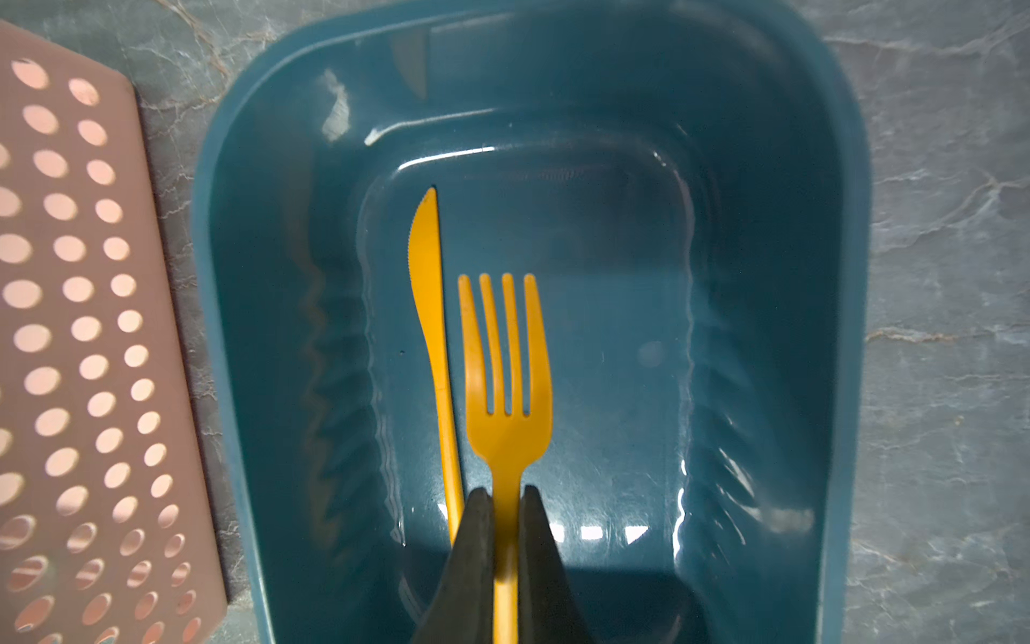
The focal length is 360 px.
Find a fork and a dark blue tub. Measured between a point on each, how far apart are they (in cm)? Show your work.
Fork: at (509, 438), depth ≈ 9.2 cm
Dark blue tub: at (251, 278), depth ≈ 10.9 cm
Difference across the image ≈ 8.7 cm
Depth difference = 10.9 - 9.2 = 1.7 cm
Straight-line distance = √(difference across the image² + depth difference²) = √(8.7² + 1.7²) = 8.9 cm
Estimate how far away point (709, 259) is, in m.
0.129
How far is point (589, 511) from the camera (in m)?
0.159
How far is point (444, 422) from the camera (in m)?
0.162
